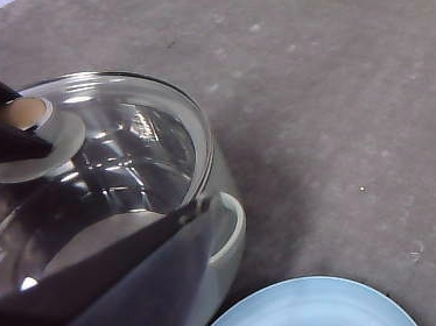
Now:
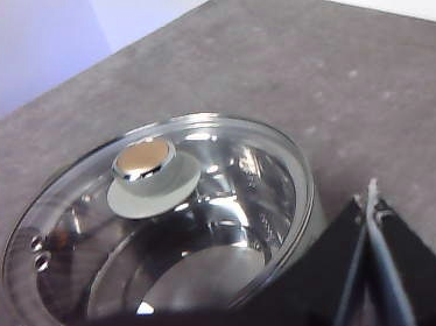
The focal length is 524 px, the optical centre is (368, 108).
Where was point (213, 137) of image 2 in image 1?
[98, 98]
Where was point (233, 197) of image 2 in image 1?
[128, 162]
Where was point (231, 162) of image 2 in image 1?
[121, 126]
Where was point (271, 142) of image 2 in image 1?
[162, 98]
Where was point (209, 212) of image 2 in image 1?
[102, 179]
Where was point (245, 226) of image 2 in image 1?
[144, 189]
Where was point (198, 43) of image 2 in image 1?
[81, 2]
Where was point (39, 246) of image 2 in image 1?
out of view
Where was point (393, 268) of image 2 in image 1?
on the gripper
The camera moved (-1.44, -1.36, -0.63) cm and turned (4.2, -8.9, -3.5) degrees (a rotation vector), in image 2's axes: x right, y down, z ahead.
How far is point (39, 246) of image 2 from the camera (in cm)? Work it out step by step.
Match in image 1: out of view, so can't triangulate
Estimated depth ≈ 41.1 cm
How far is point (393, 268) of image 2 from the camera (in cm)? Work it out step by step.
Match in image 1: it moves with the camera, so can't triangulate
Estimated depth ≈ 9.3 cm
